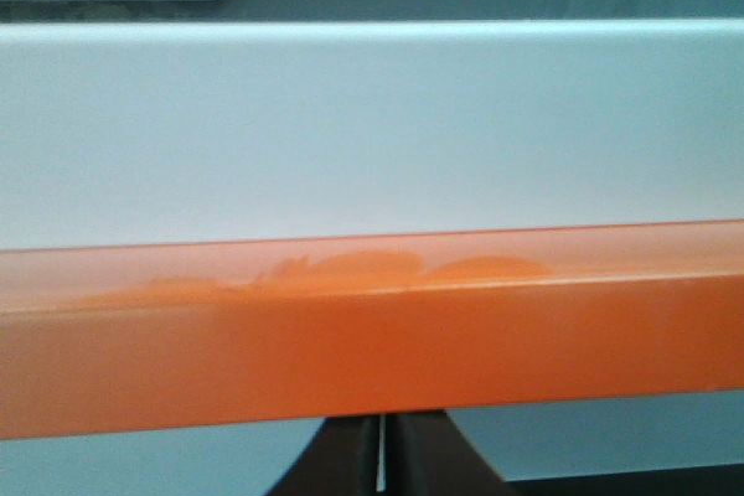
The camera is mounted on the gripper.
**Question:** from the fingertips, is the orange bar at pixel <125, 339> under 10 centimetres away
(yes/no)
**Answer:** Yes

